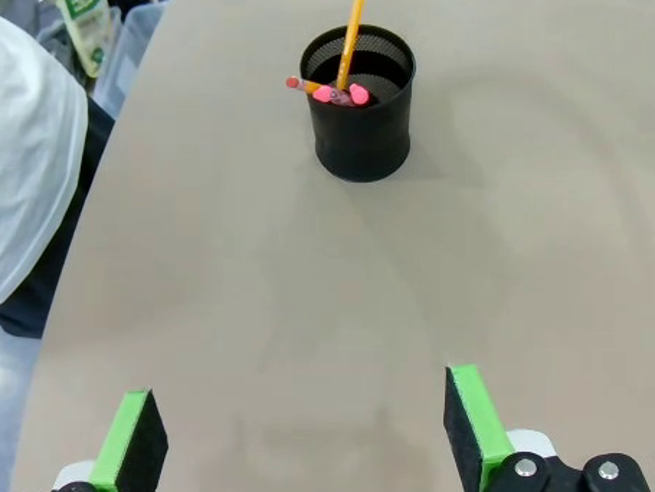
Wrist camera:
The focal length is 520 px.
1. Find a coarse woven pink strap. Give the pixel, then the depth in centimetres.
I can't tell, because I don't see any coarse woven pink strap.
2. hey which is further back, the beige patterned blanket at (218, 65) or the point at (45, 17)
No beige patterned blanket in view, so I can't say.
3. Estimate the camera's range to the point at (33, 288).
59.6 cm
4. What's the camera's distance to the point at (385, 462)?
34.5 cm
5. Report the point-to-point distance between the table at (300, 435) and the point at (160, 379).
11.8 cm
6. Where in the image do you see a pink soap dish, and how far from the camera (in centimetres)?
I don't see any pink soap dish in this image.
